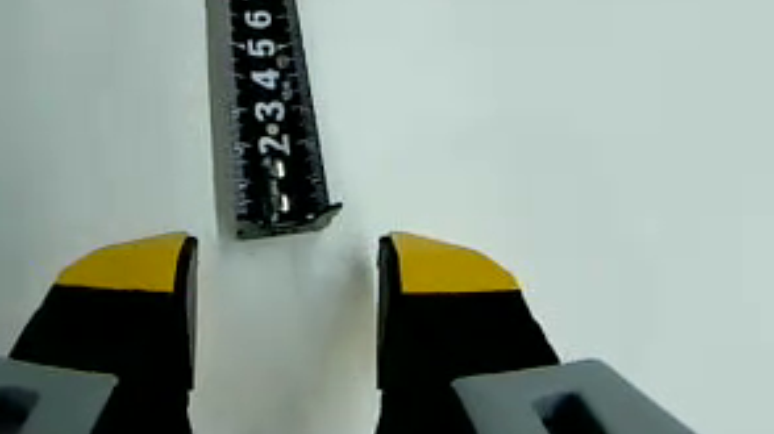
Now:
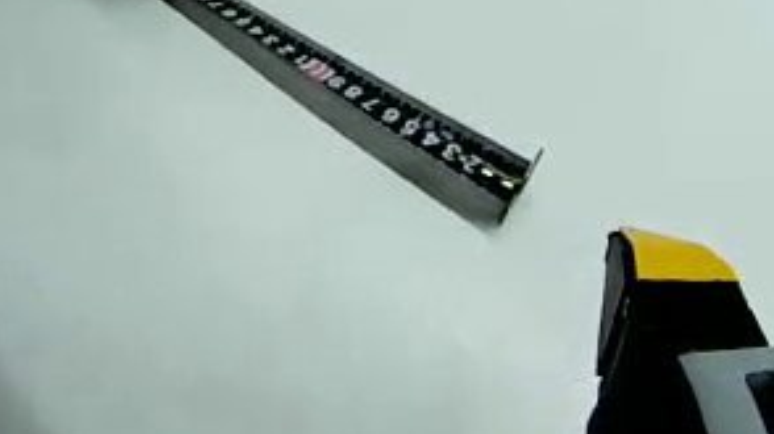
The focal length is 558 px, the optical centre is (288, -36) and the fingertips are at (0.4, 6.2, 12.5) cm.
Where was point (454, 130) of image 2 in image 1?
[298, 92]
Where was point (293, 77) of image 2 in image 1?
out of view
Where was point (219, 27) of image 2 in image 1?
out of view
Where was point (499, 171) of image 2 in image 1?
[287, 184]
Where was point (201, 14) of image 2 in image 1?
out of view
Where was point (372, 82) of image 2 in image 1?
out of view
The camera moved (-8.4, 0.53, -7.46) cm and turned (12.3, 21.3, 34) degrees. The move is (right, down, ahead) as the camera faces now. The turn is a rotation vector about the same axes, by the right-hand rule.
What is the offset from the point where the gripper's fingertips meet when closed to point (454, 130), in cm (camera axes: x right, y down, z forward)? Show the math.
Same point in image 1: (298, 92)
Lens distortion: small
Corrected for the turn = (298, 92) rotated by (-12.3, -21.3, -34) degrees = (206, 261)
Disparity in x = 206 − 454 = -248 px
Pixels from centre = 206 − 288 = -82 px
Depth = (focal length × move right − pixels from centre × move ahead) / disparity = (558 × (-8.4) − (-82) × (-7.46)) / (-248) = (-4687.2 − 611.72) / (-248) = -5298.92 / (-248) = 21.4 cm
Right of the camera ≈ 6.8 cm
Down from the camera ≈ 6.8 cm
Offset = (right, down, depth) − fingertips = (6.8, 6.8, 21.4) − (0.4, 6.2, 12.5) = (6.4, 0.6, 8.9) cm
Would closing now pinch that exact spot? no
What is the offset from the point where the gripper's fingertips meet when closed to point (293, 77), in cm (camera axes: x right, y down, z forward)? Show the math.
Same point in image 1: out of view, so can't triangulate
Depth by eye ≈ 24.2 cm
Right of the camera = (x − centre x) × depth / focal length = (293 − 288) × 24.2 / 558 = 0.2 cm
Down from the camera = (y − centre y) × depth / focal length = (77 − (-36)) × 24.2 / 558 = 4.9 cm
Offset = (right, down, depth) − fingertips = (0.2, 4.9, 24.2) − (0.4, 6.2, 12.5) = (-0.2, -1.3, 11.7) cm
Would closing now pinch that exact spot? no
